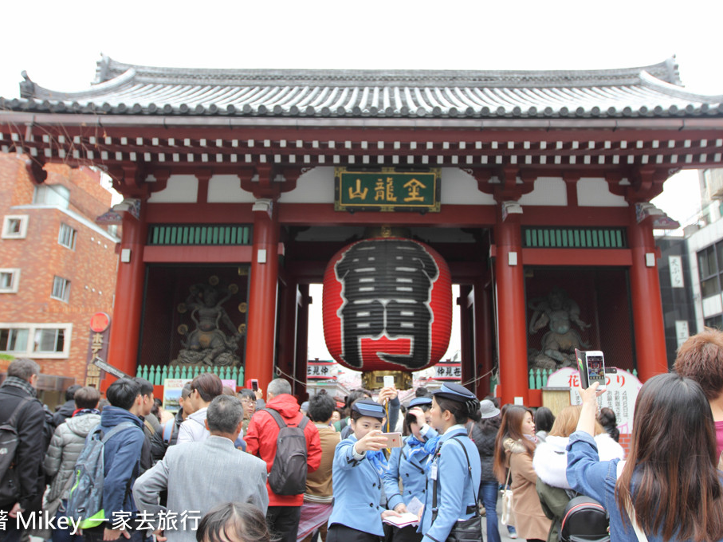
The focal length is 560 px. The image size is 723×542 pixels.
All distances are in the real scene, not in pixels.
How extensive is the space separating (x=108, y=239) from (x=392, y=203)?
25836 millimetres

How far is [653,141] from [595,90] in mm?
4980

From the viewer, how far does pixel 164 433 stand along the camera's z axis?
4801mm

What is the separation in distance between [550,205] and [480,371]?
421cm

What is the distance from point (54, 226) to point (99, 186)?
671 cm

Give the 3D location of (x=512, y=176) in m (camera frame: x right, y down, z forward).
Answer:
(2.44, -1.52, 9.03)

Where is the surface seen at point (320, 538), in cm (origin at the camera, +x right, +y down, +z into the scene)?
(-52, 334, 701)

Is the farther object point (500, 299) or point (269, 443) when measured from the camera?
point (500, 299)

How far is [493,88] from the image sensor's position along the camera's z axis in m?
12.9

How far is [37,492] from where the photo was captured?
13.0ft

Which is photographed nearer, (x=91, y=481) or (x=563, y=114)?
(x=91, y=481)

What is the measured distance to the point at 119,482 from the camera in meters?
3.39

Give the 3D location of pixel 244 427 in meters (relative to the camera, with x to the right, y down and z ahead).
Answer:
(-1.28, 1.71, 6.12)

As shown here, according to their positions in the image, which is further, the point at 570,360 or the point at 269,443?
the point at 570,360

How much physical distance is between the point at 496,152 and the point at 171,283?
694 cm

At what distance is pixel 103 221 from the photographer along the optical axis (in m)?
9.65

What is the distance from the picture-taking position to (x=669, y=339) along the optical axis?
22.3 metres

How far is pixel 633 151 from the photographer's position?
8293mm

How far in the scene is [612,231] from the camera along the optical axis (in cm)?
948

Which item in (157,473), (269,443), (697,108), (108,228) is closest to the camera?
(157,473)

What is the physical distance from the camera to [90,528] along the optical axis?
3.39 m

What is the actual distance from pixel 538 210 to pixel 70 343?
73.6 ft

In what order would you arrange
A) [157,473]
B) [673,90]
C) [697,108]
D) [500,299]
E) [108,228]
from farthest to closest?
[108,228], [673,90], [500,299], [697,108], [157,473]
